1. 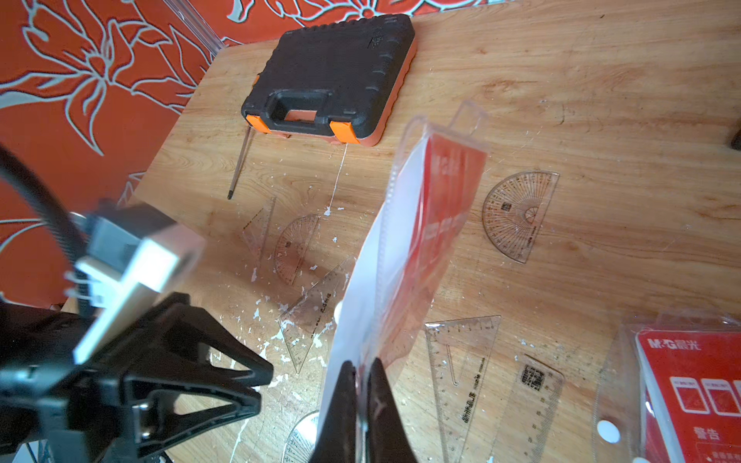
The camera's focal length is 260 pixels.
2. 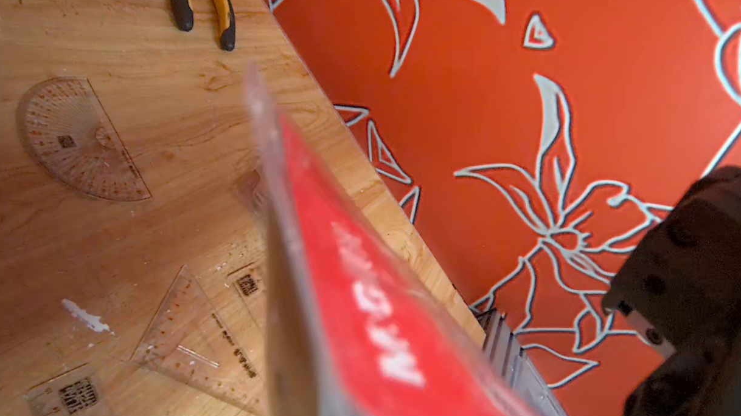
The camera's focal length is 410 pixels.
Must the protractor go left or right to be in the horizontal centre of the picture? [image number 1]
left
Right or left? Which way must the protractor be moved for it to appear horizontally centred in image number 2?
right
